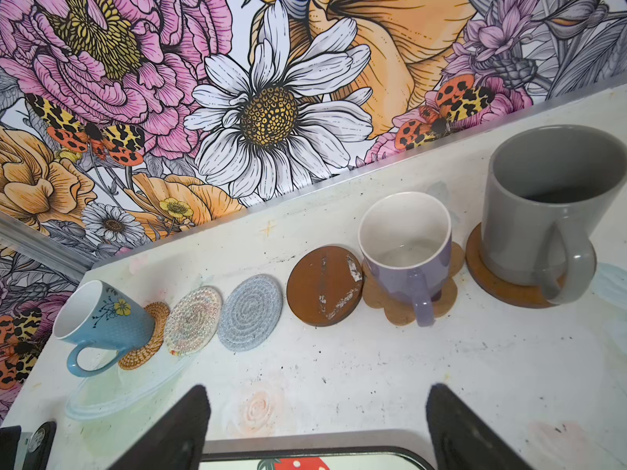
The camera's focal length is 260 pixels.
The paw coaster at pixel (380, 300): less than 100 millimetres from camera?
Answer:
No.
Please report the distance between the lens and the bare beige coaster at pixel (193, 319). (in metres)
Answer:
Roughly 0.417 metres from the viewpoint.
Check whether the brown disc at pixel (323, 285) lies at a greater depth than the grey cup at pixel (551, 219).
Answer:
Yes.
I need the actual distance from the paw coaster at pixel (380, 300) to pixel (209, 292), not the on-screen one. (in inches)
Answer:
It comes to 11.1 inches.
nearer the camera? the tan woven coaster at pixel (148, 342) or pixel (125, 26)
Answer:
It looks like pixel (125, 26) is nearer.
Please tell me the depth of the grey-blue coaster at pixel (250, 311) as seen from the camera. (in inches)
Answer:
Approximately 15.0 inches.
